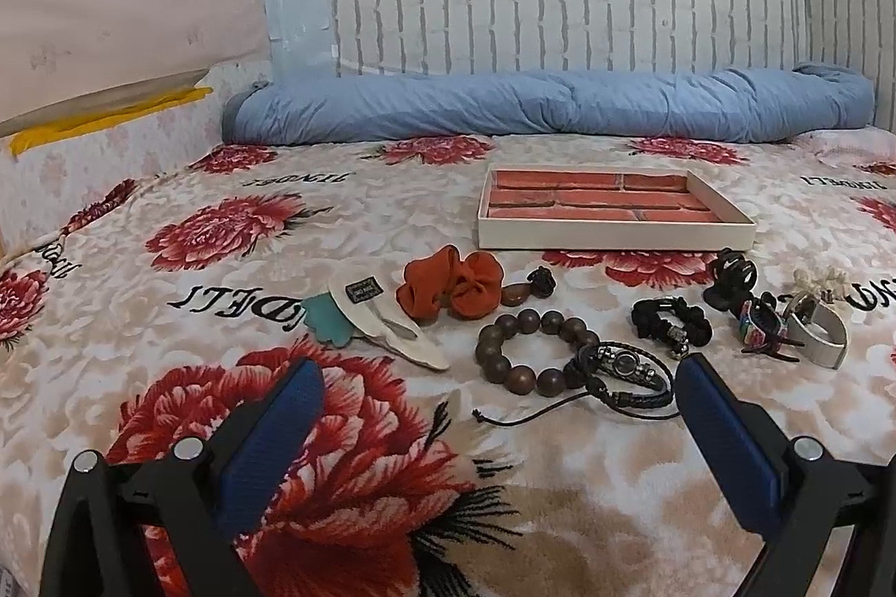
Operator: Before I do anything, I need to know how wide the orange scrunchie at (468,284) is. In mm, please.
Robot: around 52 millimetres
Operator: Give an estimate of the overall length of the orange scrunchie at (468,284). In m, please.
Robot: around 0.084 metres
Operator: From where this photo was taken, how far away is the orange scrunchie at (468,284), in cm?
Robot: around 34.4 centimetres
